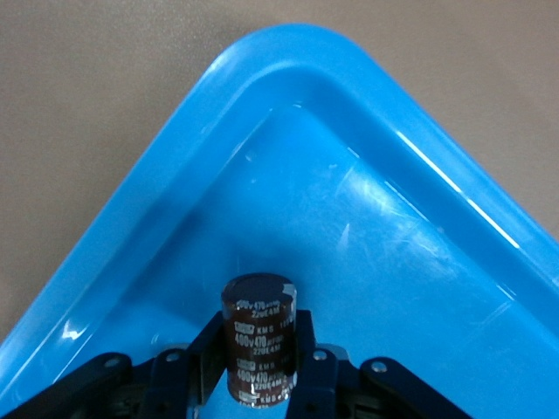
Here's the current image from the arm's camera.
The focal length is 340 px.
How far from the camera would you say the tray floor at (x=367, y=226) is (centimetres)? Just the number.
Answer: 15.5
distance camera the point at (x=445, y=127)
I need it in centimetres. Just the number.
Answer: 14.8
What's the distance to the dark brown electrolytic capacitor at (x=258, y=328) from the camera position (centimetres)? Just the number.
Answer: 12.5
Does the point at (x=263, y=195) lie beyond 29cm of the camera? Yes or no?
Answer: No
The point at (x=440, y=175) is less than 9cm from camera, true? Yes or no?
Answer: No
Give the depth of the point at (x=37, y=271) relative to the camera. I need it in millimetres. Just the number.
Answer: 159
